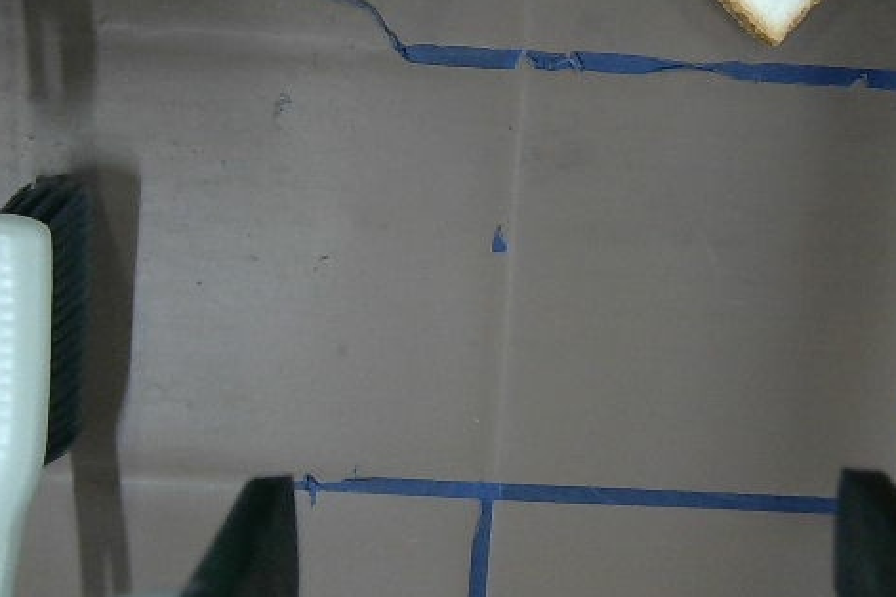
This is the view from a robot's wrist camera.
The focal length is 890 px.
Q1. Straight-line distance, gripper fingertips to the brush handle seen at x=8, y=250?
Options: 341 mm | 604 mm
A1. 341 mm

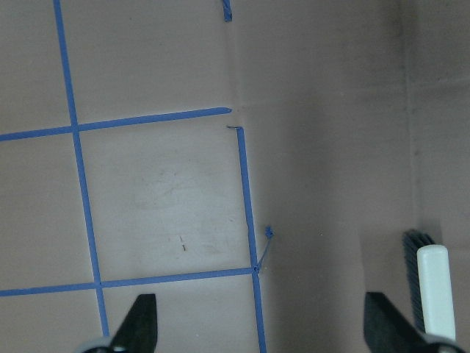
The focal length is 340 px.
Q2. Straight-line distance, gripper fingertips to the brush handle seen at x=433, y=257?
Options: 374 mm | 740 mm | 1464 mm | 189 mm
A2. 374 mm

